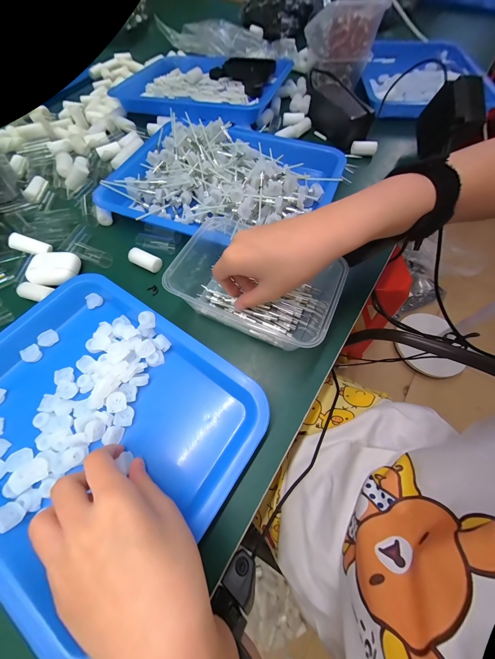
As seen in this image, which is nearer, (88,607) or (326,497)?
(88,607)

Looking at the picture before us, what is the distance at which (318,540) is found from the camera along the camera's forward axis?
1.088 ft

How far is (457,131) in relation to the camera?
348 mm

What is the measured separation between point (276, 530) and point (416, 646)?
218mm

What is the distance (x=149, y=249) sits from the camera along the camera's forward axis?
0.322m

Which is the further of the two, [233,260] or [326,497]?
[326,497]

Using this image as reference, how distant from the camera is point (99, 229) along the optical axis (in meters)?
0.351

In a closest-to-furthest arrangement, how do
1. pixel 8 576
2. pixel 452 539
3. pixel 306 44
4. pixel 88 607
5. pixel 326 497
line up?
pixel 88 607, pixel 8 576, pixel 452 539, pixel 326 497, pixel 306 44

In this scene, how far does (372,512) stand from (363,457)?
2.81 inches

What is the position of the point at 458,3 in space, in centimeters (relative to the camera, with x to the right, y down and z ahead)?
(67.7, -104.5, 73.7)

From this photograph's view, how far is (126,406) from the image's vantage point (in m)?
0.227

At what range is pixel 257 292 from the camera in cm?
22.0

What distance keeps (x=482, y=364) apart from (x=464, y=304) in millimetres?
1310

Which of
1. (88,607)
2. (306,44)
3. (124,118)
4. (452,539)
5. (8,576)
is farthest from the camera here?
(306,44)

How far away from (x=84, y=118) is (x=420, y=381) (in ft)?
4.542

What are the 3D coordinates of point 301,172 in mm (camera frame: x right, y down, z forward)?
(93, -275, 401)

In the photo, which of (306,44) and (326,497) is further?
(306,44)

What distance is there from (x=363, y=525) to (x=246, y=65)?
0.854 metres

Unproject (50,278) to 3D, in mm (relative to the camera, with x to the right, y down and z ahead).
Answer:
(-248, -64, 290)

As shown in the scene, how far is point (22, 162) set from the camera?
0.403 m

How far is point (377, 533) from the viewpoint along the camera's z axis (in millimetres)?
261

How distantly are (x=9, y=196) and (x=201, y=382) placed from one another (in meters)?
0.419

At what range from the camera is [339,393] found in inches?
16.50
